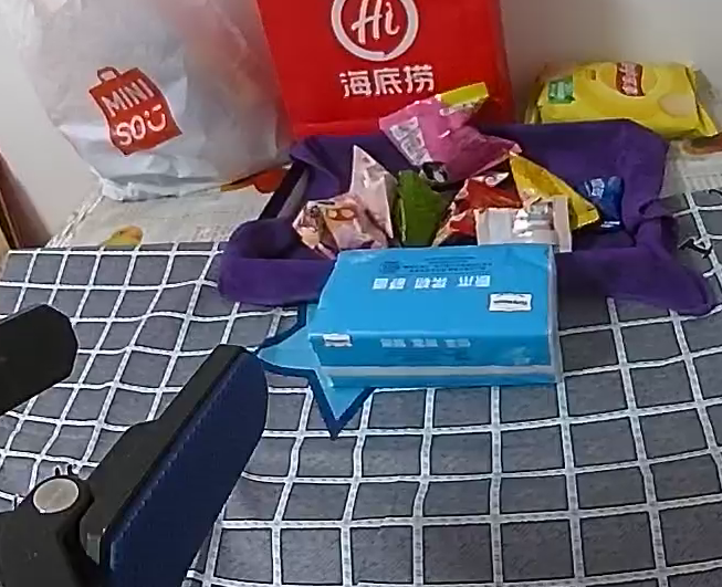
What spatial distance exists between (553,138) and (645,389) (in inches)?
11.71

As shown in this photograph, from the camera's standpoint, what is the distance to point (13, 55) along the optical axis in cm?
83.2

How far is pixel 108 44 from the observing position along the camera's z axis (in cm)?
61.4

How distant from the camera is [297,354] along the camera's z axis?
509 millimetres

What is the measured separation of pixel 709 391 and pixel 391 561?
0.713ft

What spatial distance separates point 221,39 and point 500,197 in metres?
0.338

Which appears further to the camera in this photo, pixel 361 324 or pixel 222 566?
pixel 361 324

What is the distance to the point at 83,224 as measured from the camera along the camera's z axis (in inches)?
29.06

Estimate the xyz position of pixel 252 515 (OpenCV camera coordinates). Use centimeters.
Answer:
(-7.1, 13.5, 39.8)

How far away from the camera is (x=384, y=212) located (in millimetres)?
544

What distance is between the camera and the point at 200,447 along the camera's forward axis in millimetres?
100

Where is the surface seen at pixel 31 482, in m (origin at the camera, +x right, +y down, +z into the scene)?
(-0.252, 0.148, 0.456)

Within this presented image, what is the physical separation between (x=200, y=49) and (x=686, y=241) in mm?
487

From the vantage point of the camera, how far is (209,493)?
10.2cm

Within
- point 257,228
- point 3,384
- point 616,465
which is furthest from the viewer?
point 257,228

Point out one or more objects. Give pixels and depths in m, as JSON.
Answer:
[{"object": "purple cloth", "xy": [265, 266], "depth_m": 0.538}, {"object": "blue tissue box", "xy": [433, 312], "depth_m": 0.424}, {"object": "grey checked tablecloth", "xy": [530, 516], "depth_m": 0.351}, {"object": "red paper bag", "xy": [379, 7], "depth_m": 0.588}, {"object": "yellow chip bag", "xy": [625, 93], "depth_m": 0.616}, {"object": "white plastic bag", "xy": [134, 62], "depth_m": 0.629}]

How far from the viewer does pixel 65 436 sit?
0.489 meters

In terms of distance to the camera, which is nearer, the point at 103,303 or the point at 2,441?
the point at 2,441
